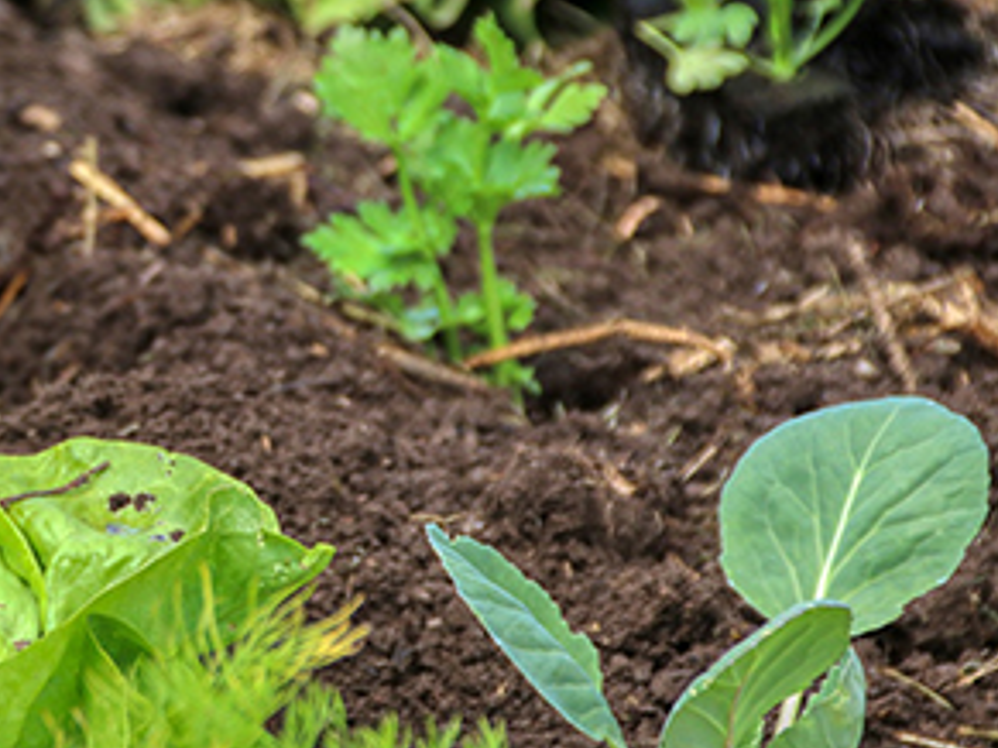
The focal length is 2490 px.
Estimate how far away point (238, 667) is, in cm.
62.5
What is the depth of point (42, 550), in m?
0.67
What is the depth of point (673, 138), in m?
1.06
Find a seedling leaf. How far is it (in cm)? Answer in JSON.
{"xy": [855, 509], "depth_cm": 67.2}
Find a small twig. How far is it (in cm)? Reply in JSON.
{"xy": [598, 337], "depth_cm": 91.2}
